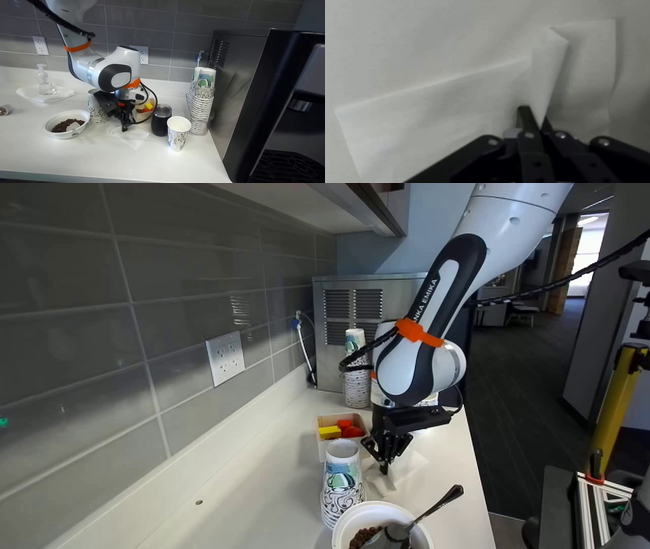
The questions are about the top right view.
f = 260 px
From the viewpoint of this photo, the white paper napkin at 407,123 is 17cm away.
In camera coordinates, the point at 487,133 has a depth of 17cm.
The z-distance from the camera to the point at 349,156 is 17cm.
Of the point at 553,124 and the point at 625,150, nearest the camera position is the point at 625,150.
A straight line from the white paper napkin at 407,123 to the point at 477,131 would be 5cm long.
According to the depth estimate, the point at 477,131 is 17cm from the camera.
